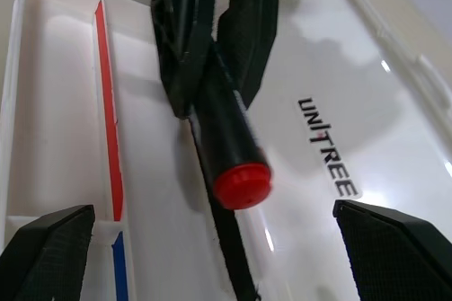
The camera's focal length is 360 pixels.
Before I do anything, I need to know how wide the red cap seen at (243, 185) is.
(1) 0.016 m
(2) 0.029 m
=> (1)
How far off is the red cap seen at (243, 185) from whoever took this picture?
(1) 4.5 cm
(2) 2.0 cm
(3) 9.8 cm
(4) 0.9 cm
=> (3)
